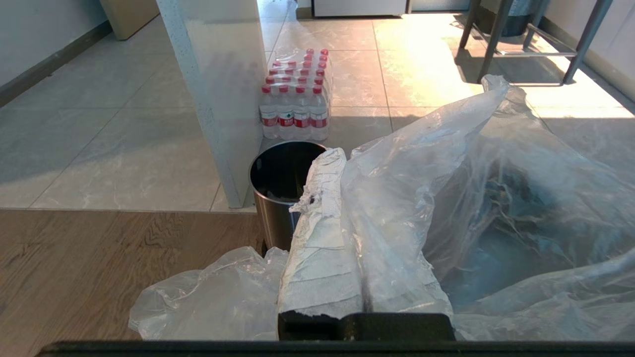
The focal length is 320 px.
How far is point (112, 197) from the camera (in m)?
1.066
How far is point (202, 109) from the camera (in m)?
0.764
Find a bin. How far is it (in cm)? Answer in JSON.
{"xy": [281, 165], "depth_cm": 78.9}
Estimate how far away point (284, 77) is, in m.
1.181
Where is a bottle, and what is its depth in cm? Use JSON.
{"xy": [268, 100], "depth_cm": 116.6}
